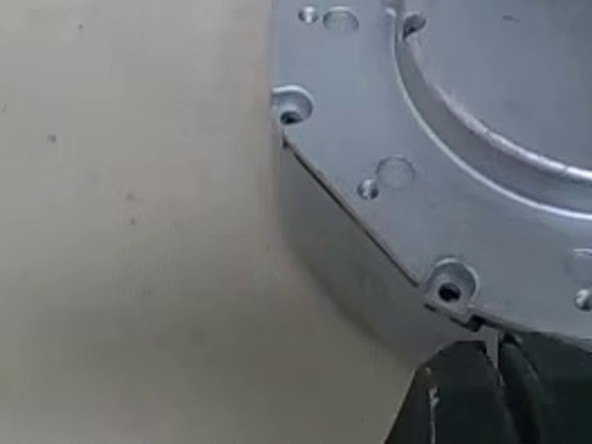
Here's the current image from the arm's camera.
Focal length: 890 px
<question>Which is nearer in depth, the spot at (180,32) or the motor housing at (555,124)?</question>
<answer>the motor housing at (555,124)</answer>
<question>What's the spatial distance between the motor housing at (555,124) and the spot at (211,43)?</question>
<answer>69 millimetres</answer>
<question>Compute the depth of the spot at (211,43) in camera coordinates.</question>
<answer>159 millimetres</answer>
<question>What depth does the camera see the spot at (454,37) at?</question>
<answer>121 millimetres</answer>
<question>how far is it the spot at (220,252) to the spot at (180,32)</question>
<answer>44 millimetres</answer>
